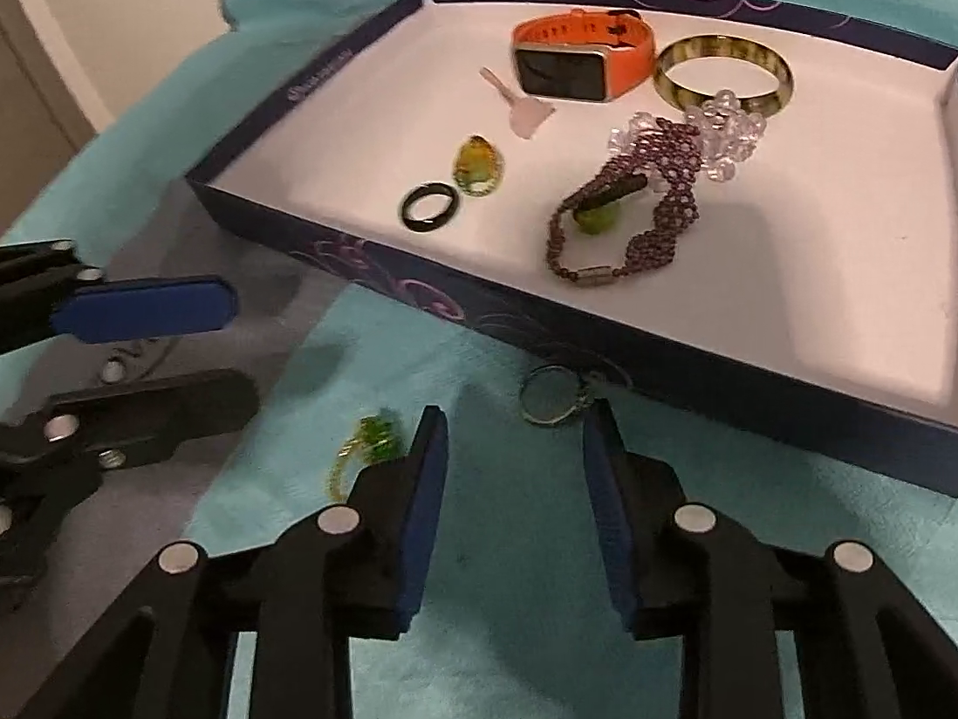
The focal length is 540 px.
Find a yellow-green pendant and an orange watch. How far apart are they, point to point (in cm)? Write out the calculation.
Yellow-green pendant: pixel (477, 167), depth ≈ 19.2 cm
Orange watch: pixel (589, 57), depth ≈ 19.9 cm
Offset across the image ≈ 6.5 cm
Depth offset = 19.9 − 19.2 = 0.7 cm
Total distance = √(offset across the image² + depth offset²) = √(6.5² + 0.7²) = 6.5 cm
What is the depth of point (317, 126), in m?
0.239
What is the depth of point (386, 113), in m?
0.246
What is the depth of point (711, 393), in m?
0.115
